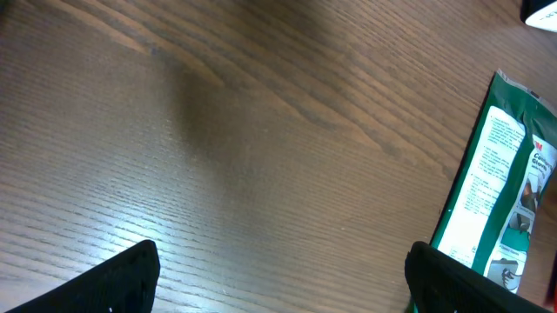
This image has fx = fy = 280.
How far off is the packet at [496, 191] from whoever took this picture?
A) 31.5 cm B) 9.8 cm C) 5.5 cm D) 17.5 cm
A
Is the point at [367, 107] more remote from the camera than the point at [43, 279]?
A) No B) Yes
B
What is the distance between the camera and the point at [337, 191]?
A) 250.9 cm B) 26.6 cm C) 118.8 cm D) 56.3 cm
B
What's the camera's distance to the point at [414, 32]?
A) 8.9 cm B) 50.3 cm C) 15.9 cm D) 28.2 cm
D
